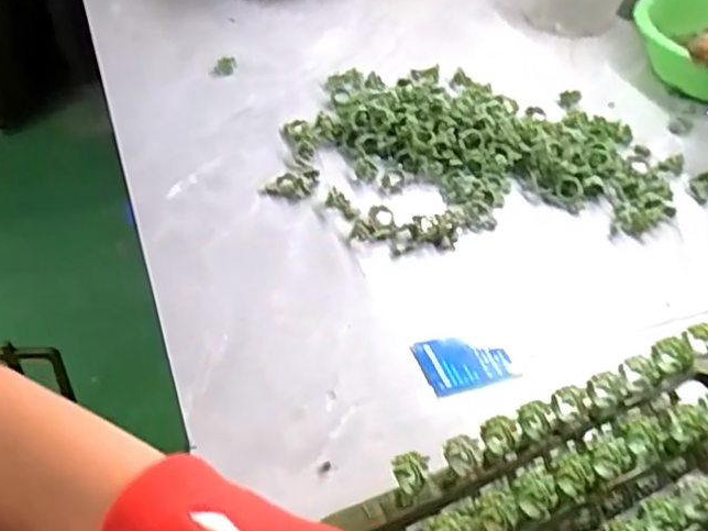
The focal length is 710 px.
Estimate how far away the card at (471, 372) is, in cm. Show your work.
Opposite edges: (421, 372), (506, 352)
Real size ≈ 6.1 cm
Apparent size = √((506 - 421)² + (372 - 352)²) = 87 px
Distance = focal length × real size / apparent size = 710 × 6.1 / 87 = 49.8 cm
